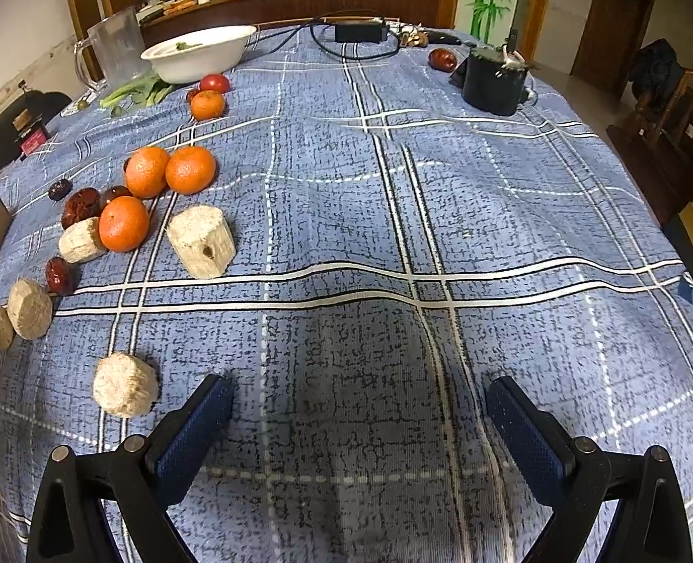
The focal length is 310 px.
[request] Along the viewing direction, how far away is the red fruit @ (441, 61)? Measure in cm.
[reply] 27.6
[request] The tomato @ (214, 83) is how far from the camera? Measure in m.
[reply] 0.240
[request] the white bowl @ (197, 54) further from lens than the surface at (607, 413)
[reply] Yes
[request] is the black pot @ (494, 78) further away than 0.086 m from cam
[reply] Yes
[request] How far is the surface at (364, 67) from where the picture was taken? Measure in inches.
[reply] 11.2
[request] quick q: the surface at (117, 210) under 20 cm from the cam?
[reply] Yes
